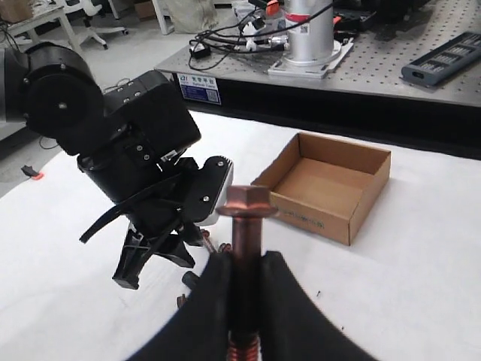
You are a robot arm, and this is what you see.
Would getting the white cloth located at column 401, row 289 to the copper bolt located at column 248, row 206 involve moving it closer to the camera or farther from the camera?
closer
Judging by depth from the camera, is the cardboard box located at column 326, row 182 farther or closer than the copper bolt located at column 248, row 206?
farther
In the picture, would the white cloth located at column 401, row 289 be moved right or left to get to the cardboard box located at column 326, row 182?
left
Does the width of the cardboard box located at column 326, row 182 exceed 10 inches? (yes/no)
no
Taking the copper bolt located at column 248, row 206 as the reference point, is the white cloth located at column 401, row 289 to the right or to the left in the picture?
right
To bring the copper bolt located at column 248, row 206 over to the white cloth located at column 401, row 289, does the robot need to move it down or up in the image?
down
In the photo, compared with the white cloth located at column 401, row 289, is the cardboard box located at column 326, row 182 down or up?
up
